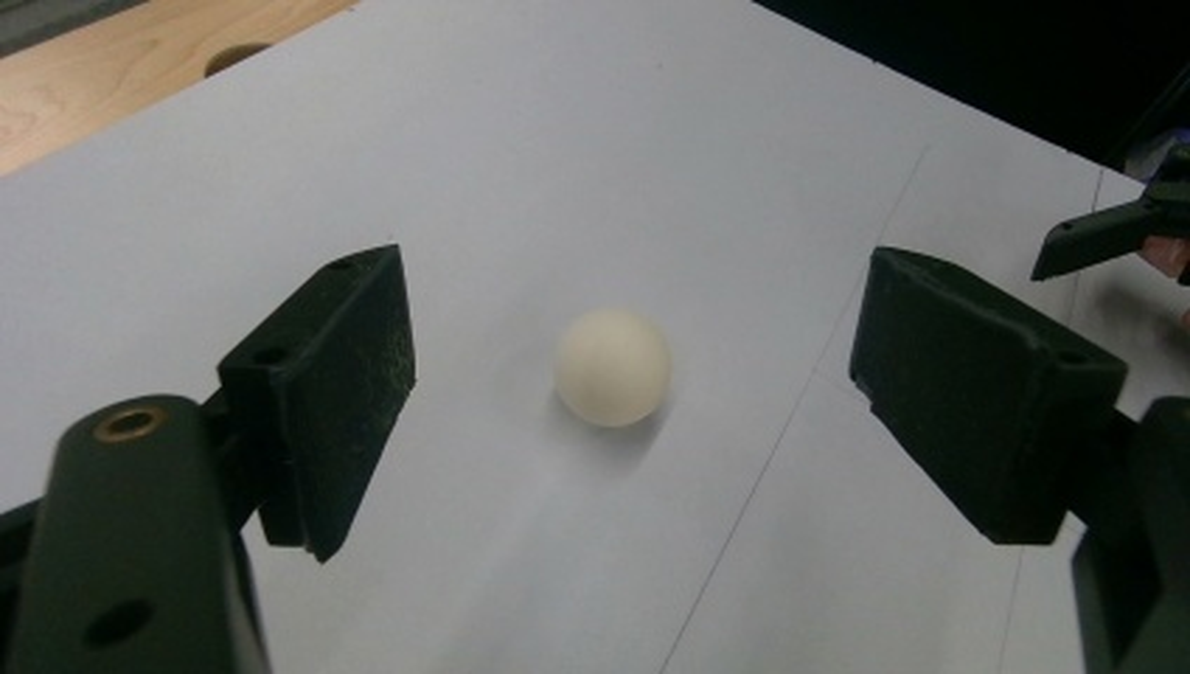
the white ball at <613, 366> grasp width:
3.6cm
